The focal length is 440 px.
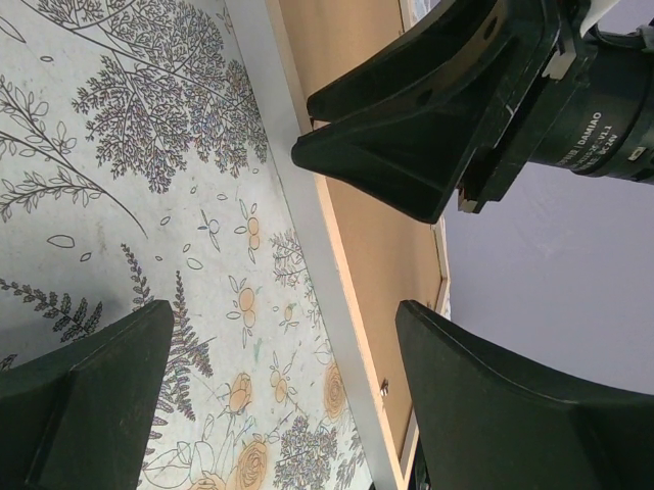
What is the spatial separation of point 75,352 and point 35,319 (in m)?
0.04

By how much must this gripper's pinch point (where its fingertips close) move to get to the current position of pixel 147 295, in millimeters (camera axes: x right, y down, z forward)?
(-51, -2, 5)

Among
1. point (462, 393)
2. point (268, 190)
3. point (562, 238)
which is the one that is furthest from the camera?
point (562, 238)

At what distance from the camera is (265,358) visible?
22.4cm

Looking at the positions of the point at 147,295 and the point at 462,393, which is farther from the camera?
the point at 147,295

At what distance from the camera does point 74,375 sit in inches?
3.05

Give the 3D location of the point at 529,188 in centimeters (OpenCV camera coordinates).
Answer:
(32.9, -9.2, 74.3)

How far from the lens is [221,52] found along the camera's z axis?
0.20m

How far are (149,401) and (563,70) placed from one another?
0.17m

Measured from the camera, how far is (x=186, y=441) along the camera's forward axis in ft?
0.55

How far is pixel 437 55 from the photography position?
21.0 centimetres

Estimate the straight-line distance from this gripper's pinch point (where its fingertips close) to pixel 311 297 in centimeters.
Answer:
12.7

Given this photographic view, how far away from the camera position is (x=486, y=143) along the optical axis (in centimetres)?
17.8

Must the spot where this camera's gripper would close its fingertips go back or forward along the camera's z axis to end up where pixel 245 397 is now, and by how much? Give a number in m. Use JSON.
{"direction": "forward", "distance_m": 0.059}

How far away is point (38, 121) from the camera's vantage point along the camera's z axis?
0.12 m

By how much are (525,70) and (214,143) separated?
0.408 ft

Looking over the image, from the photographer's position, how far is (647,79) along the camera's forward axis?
0.17 meters

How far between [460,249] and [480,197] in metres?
0.62

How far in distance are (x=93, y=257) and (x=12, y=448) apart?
0.278 feet

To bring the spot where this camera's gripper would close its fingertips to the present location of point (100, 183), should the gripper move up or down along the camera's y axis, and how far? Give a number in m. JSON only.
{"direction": "up", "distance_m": 0.041}

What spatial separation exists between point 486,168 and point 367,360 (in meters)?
0.16

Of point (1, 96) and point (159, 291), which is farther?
point (159, 291)

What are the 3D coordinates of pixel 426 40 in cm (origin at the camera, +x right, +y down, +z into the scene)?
(4.6, -9.4, 20.7)

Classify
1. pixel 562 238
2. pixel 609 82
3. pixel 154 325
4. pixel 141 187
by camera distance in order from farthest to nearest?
pixel 562 238 > pixel 609 82 > pixel 141 187 > pixel 154 325

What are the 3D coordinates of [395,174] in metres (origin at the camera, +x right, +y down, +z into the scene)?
(0.032, -0.034, 0.212)

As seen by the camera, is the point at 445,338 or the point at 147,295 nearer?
the point at 445,338

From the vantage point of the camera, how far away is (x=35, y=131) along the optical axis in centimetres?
11.8
